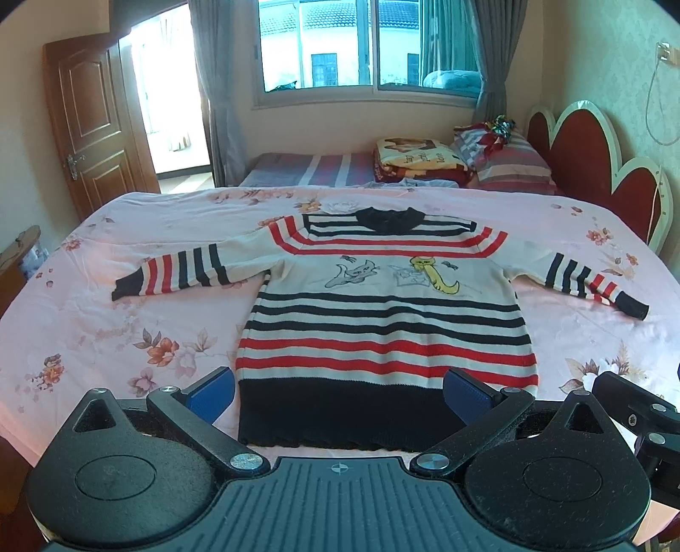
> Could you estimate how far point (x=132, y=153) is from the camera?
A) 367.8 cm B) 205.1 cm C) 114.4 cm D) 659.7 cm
B)
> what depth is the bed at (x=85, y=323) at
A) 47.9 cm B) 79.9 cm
A)
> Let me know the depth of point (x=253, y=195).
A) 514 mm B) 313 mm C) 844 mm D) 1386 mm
C)
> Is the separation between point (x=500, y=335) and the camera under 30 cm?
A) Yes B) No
B)
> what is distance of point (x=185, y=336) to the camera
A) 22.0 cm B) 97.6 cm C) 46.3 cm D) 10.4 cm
C)
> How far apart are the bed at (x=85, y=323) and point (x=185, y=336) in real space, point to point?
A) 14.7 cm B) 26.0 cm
B)
